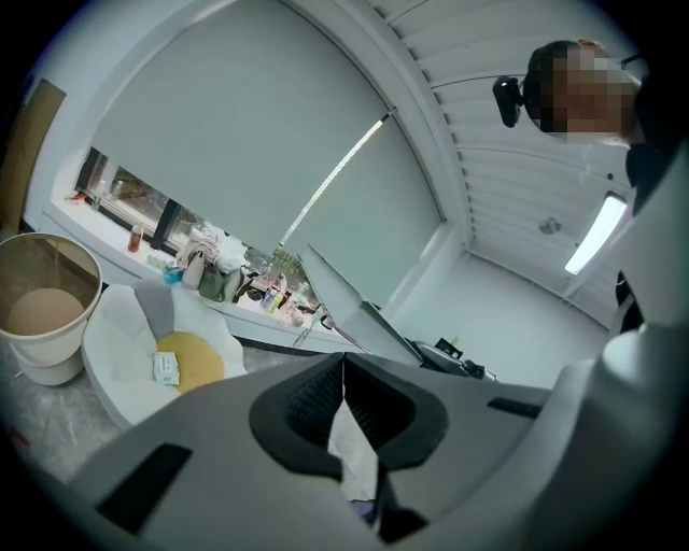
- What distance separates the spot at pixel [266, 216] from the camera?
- 1.10 m
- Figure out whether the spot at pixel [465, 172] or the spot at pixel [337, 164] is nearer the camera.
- the spot at pixel [337, 164]
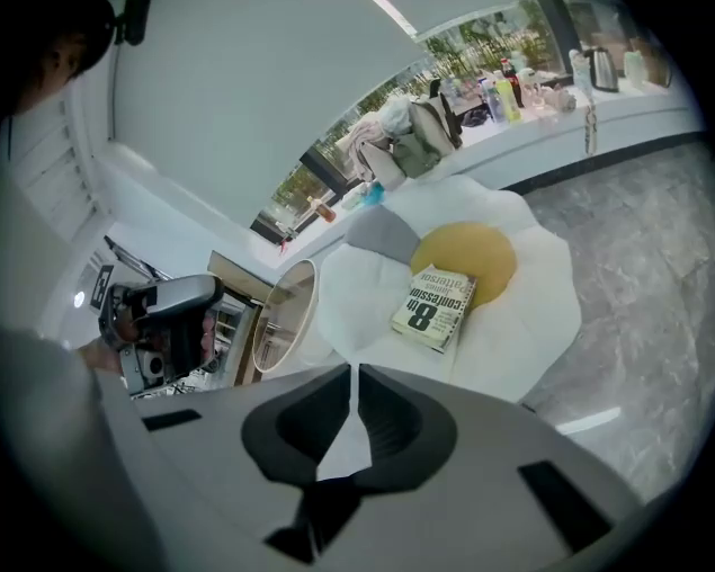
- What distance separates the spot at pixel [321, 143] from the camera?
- 0.90 m
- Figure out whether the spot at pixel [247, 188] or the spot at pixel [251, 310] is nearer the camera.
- the spot at pixel [247, 188]
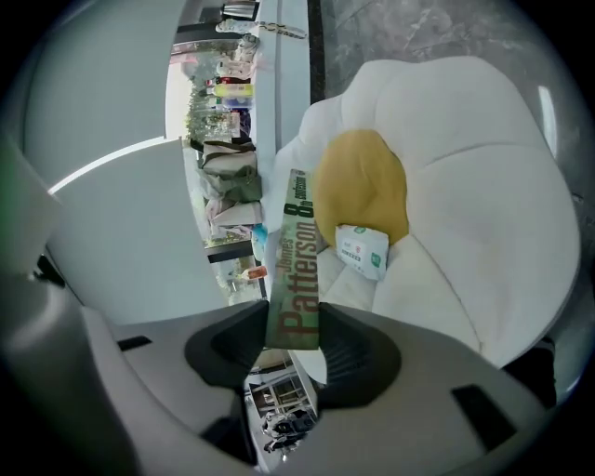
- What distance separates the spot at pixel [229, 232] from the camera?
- 0.83 m
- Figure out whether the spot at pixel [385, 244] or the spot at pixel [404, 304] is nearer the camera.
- the spot at pixel [404, 304]
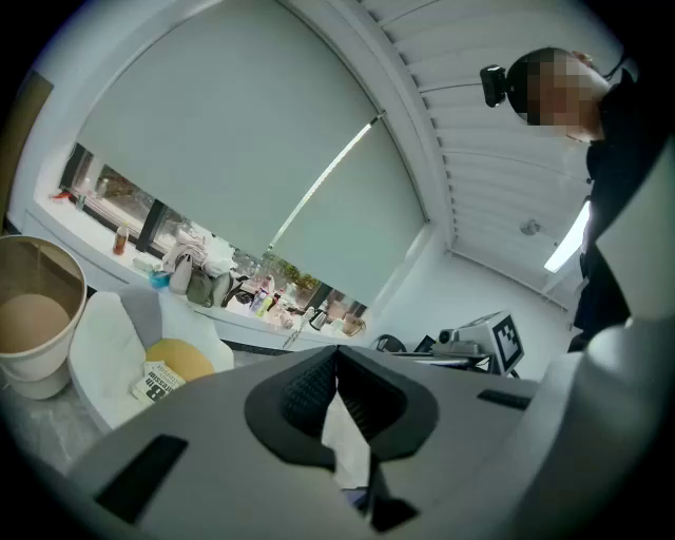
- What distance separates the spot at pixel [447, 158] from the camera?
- 1.55 m
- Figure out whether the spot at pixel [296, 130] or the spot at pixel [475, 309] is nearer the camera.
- the spot at pixel [296, 130]
